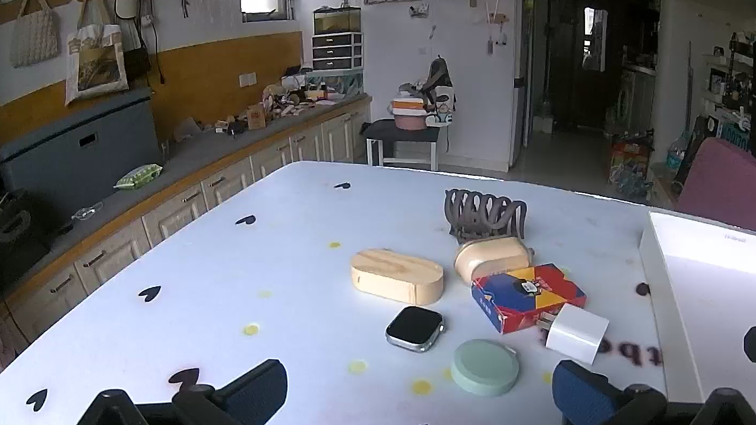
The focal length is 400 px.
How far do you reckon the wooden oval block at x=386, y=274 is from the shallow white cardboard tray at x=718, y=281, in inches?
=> 15 in.
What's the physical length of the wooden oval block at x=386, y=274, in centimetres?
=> 9 cm.
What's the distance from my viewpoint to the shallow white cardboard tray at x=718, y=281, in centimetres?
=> 38 cm.
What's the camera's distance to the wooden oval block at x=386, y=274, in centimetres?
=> 36 cm.
